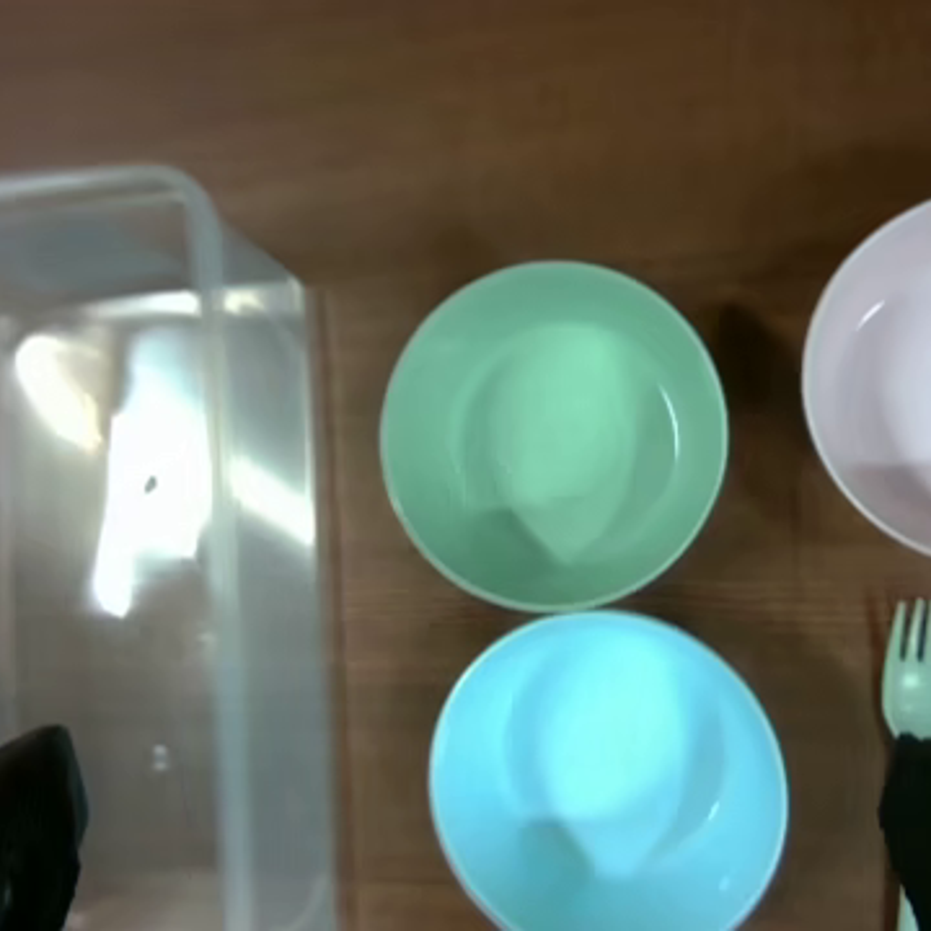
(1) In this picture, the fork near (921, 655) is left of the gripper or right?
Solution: right
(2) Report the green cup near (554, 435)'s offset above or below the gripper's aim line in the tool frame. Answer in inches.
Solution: down by 2.1
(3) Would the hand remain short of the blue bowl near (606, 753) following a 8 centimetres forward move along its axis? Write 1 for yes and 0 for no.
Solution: 1
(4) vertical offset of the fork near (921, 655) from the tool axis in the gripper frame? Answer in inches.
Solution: down by 4.4
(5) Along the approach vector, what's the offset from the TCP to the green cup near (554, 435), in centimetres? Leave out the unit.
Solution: 22.8
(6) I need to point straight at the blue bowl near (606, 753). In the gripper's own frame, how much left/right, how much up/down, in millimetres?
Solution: right by 38, down by 161
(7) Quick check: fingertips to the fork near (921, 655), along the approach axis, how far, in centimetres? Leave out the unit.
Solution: 16.8
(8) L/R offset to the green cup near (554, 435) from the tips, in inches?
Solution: right by 0.7
